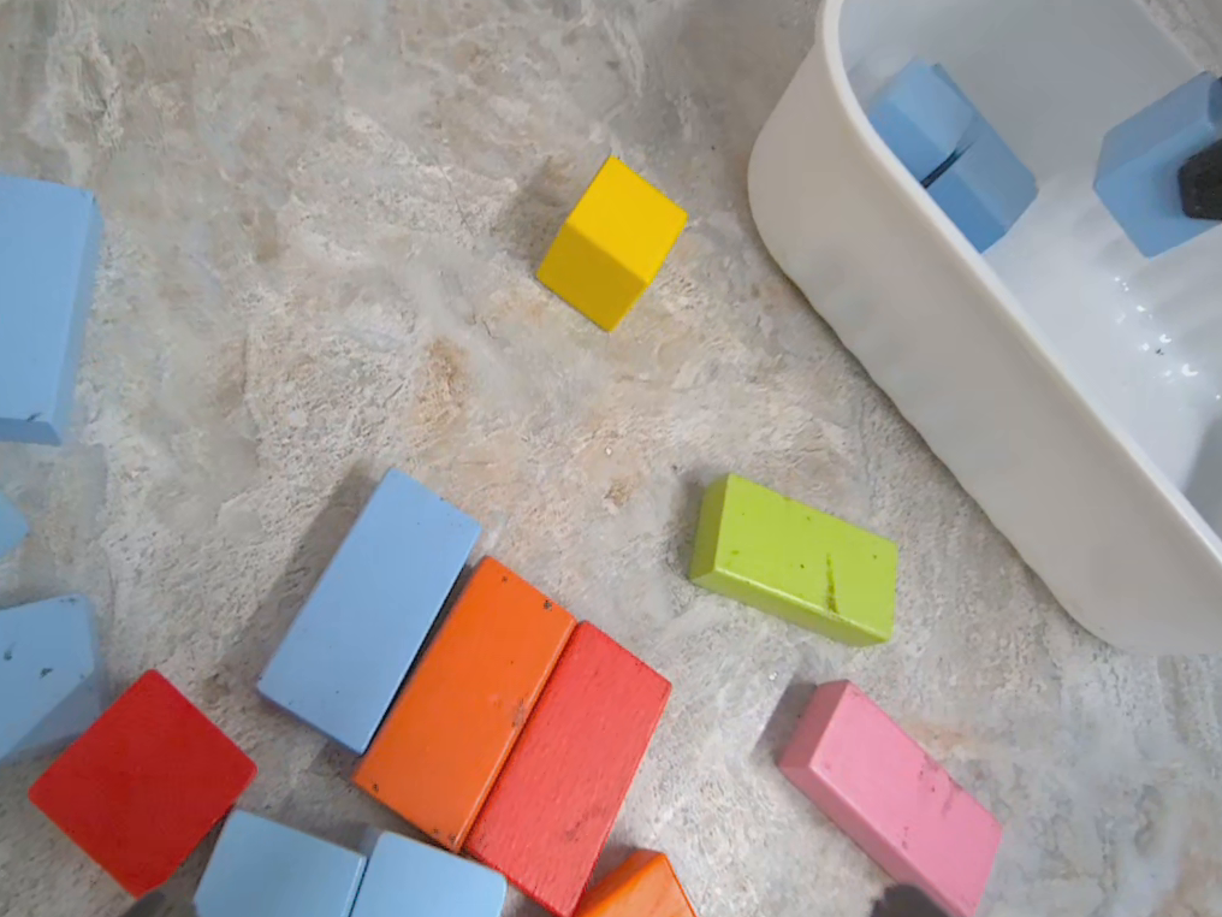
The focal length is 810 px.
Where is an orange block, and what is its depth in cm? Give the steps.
Position in the image: (463, 708)
Endpoints: (417, 672), (519, 732)
Size in the image = sqrt((519 - 417)^2 + (732 - 672)^2) = 118 px
True size ≈ 2.8 cm
Distance from the camera = focal length * true size / size in the image = 810 * 2.8 / 118 = 19.2 cm
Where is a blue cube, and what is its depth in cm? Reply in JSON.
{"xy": [1144, 152], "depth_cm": 23.9}
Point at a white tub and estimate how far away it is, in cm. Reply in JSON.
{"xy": [1192, 412], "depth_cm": 32.6}
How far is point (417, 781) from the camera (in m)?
0.179
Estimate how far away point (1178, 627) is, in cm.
23.8
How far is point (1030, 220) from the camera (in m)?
0.329
